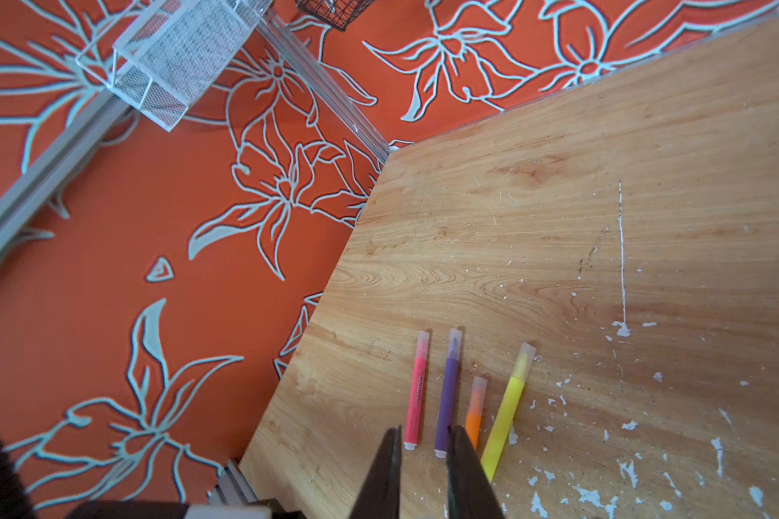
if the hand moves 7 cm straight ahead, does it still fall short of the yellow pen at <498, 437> Yes.
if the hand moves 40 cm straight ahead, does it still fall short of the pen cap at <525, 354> No.
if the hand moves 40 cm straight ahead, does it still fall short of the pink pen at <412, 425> No.
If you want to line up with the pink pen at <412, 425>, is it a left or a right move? Left.
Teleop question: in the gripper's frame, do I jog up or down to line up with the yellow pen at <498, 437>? Down.
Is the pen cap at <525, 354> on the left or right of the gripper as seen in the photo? Right.
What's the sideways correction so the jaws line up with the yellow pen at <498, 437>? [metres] 0.069 m to the right.
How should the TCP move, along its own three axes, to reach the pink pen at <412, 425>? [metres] 0.018 m to the left / 0.230 m down / 0.187 m forward.
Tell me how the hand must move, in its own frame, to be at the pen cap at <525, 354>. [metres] 0.103 m to the right / 0.133 m down / 0.192 m forward.
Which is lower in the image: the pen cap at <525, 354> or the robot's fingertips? The robot's fingertips.
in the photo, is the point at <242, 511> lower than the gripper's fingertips Yes.
